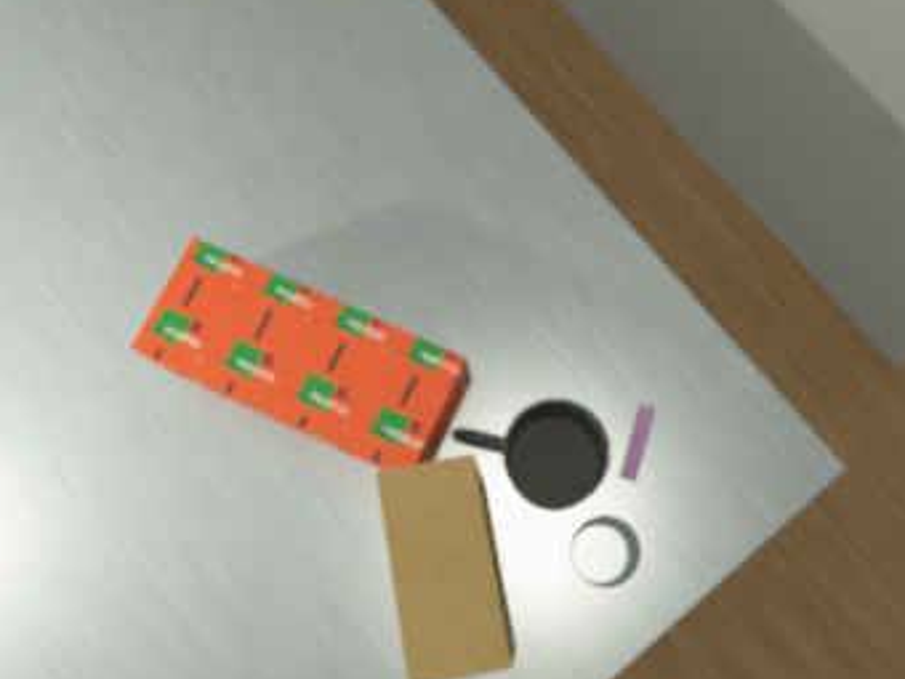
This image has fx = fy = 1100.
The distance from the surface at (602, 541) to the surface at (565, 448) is 8 cm.
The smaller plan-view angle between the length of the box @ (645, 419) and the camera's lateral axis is 72°.
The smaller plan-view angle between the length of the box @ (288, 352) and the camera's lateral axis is 25°.
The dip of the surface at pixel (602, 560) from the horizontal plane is 1°.
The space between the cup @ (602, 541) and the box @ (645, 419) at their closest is 4 cm.
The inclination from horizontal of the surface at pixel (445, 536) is 0°.
